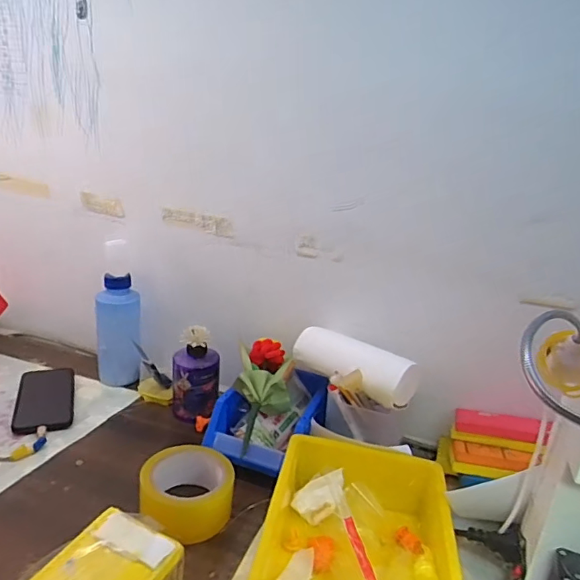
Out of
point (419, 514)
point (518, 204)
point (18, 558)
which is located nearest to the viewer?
point (18, 558)

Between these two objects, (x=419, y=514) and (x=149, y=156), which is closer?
(x=419, y=514)

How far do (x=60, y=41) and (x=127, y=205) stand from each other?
0.257m

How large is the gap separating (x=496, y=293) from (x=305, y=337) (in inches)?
9.64

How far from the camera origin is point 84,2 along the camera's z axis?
733mm

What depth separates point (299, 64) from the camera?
2.206 feet

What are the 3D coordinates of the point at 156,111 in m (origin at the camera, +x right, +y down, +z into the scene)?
(-0.200, -0.269, 0.752)

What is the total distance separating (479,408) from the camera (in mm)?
659

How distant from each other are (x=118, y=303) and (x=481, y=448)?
549mm

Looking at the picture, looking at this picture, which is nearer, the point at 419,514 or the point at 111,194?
the point at 419,514

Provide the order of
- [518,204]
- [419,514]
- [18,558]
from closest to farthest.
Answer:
[18,558] < [419,514] < [518,204]

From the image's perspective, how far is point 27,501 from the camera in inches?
22.00

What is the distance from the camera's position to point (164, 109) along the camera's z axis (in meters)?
0.748

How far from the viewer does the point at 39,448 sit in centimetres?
64.0

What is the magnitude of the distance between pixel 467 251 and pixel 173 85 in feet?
1.565

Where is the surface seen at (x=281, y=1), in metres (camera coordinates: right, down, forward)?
(-0.011, -0.380, 0.659)

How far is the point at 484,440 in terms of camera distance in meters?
0.599

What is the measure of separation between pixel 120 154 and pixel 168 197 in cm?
10.6

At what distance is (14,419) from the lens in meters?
0.686

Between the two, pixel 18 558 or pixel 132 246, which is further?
pixel 132 246

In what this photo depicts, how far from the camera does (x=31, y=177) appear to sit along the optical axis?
0.844 m

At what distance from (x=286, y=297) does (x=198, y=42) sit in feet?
1.244

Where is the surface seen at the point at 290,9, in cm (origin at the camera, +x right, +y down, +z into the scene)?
(0.0, -37.1, 66.0)
